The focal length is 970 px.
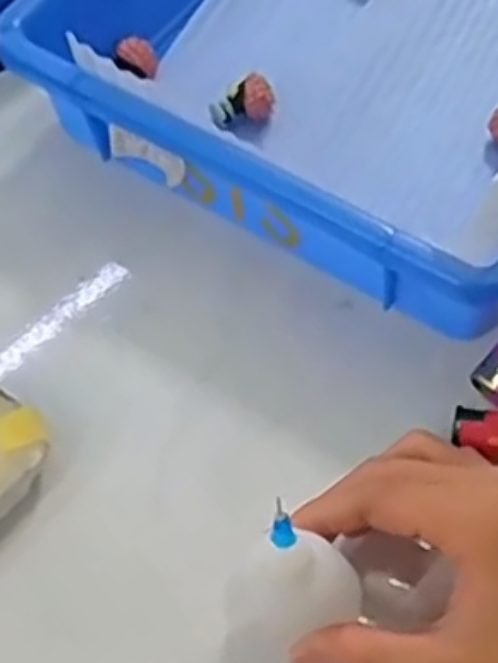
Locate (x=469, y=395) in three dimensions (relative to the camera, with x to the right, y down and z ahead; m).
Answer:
(0.090, 0.026, 0.385)

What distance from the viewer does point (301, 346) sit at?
41.1 centimetres

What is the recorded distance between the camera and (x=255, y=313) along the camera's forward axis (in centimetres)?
41.9

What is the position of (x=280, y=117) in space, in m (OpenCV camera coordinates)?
(0.017, -0.100, 0.473)

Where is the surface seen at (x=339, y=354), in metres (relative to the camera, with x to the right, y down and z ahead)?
(0.038, 0.010, 0.407)

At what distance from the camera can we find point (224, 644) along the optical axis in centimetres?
33.7

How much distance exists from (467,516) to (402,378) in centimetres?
11.2

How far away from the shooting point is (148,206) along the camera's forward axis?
45.0cm

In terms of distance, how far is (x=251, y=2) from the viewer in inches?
20.45

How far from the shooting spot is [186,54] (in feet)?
1.614

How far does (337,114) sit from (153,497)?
212 millimetres

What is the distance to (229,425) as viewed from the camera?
0.391 m

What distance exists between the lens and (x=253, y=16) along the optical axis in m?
0.514

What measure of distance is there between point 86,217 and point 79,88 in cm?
6.1

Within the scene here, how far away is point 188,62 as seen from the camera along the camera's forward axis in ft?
1.603
